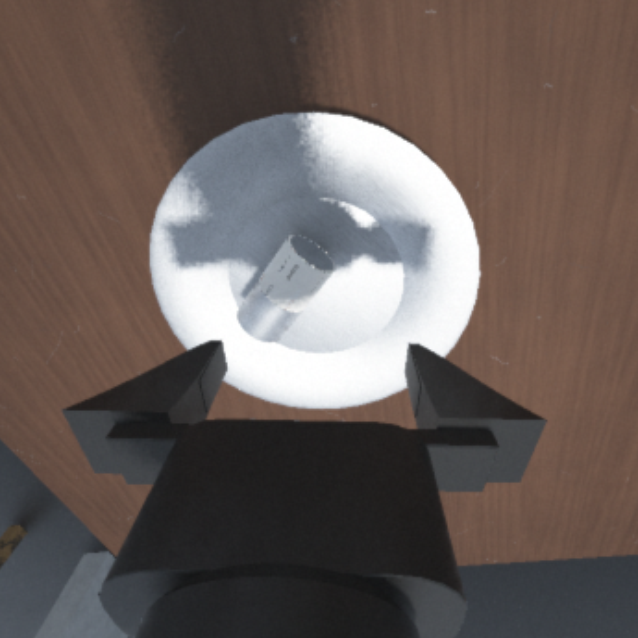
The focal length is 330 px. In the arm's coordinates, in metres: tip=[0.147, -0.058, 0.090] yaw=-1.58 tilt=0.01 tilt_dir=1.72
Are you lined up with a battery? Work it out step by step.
Battery: at (285, 289)
Spot straight below the gripper: (324, 283)
Offset right in the picture ≈ -0.021 m
Offset up in the picture ≈ 0.003 m
Picture right, in the arm's axes = (cos(yaw), sin(yaw)) = (cos(-1.58), sin(-1.58)) = (-0.009, -1.000)
Picture up, in the arm's axes = (-sin(yaw), cos(yaw)) = (1.000, -0.009)
Move = offset right * picture right + offset up * picture up = -0.021 * (-0.009, -1.000) + 0.003 * (1.000, -0.009) = (0.003, 0.021) m
New position = tip + move = (0.147, -0.058) + (0.003, 0.021) = (0.150, -0.037) m
Length of the move = sqrt(0.003^2 + 0.021^2) = 0.021 m
Lined up (within 0.02 m)? 0.021 >= 0.02, so no
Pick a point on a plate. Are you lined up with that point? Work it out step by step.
Plate: at (344, 211)
Spot straight below the gripper: (324, 283)
Offset right in the picture ≈ 0.011 m
Offset up in the picture ≈ 0.038 m
Picture right, in the arm's axes = (cos(yaw), sin(yaw)) = (cos(-1.58), sin(-1.58)) = (-0.009, -1.000)
Picture up, in the arm's axes = (-sin(yaw), cos(yaw)) = (1.000, -0.009)
Move = offset right * picture right + offset up * picture up = 0.011 * (-0.009, -1.000) + 0.038 * (1.000, -0.009) = (0.038, -0.011) m
New position = tip + move = (0.147, -0.058) + (0.038, -0.011) = (0.185, -0.069) m
Length of the move = sqrt(0.038^2 + (-0.011)^2) = 0.040 m
Lined up (within 0.02 m)? 0.040 >= 0.02, so no
